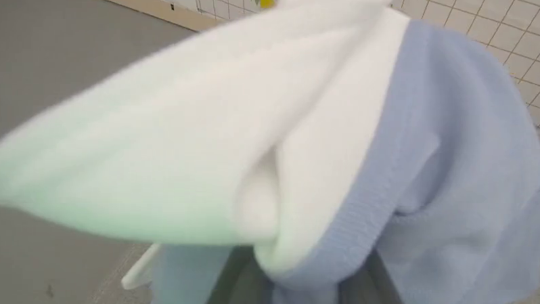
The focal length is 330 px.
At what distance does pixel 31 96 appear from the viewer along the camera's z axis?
0.894 metres

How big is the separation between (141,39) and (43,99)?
1.063 ft

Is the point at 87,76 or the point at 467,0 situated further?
the point at 87,76

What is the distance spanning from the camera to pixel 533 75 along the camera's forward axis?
65.1 centimetres

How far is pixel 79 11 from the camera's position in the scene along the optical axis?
1.130 meters

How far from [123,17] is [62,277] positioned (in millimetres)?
834

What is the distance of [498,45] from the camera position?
2.117ft

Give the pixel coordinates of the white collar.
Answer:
[185,136]

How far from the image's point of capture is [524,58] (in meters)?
0.639

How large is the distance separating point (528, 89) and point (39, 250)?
3.489ft

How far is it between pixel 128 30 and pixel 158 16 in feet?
0.342

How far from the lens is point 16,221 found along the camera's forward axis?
68.7 centimetres

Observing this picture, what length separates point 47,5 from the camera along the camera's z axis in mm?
1151

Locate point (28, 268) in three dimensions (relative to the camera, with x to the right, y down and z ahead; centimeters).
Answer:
(-45.5, 22.0, 62.8)

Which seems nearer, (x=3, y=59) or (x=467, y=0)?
(x=467, y=0)

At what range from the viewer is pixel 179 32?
1052 millimetres

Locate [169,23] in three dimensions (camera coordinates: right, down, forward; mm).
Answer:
(-321, -415, 1091)
